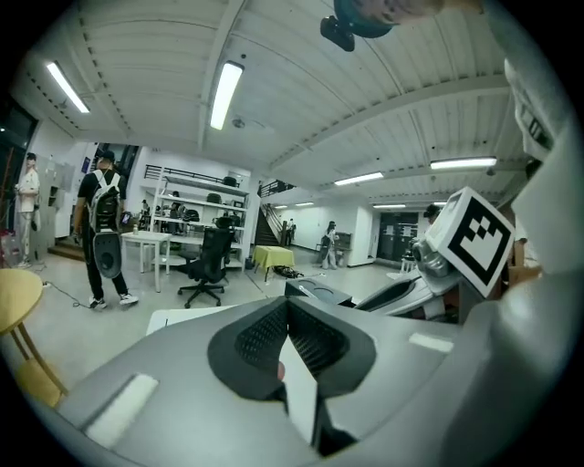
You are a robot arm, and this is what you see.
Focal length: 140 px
Input: How far does point x=378, y=157 lie from the point of view of this shot?
Output: Depth: 2.50 metres.
Input: State how much farther from the camera point x=283, y=232 is than point x=254, y=261.
Output: Close to 2.79 metres.
Input: Compute the depth of point x=282, y=132 in camera coordinates.
Output: Roughly 2.32 metres from the viewpoint.
Input: Depth to point x=264, y=271, please.
Output: The depth is 3.37 metres.
